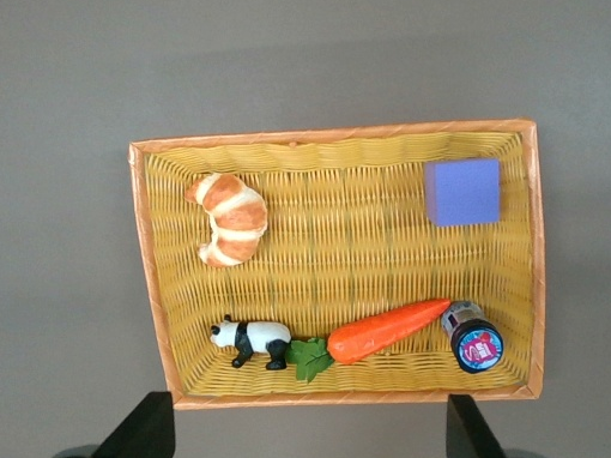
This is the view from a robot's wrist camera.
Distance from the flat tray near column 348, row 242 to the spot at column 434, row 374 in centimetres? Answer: 17.3 cm.
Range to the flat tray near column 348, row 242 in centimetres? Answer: 51.7 cm.
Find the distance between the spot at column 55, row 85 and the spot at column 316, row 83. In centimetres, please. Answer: 28.7 cm.
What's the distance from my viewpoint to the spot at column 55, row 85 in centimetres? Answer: 53.3 cm.
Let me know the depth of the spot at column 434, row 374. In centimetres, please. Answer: 49.5 cm.
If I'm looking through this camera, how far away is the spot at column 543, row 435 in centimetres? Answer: 53.0 cm.
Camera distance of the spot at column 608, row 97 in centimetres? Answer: 47.2 cm.
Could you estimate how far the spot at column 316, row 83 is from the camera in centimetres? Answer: 50.2 cm.
